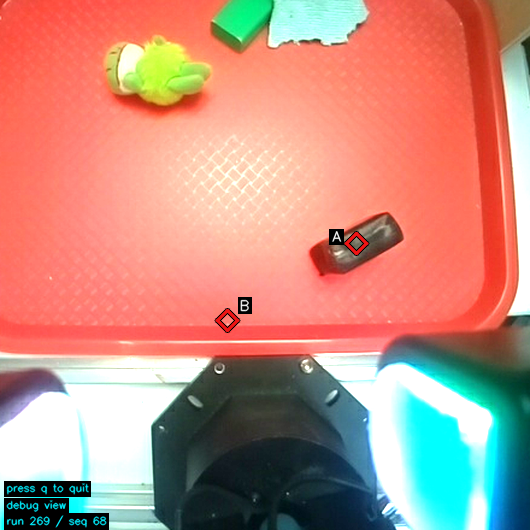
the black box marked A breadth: 0.024 meters
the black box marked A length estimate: 0.061 meters
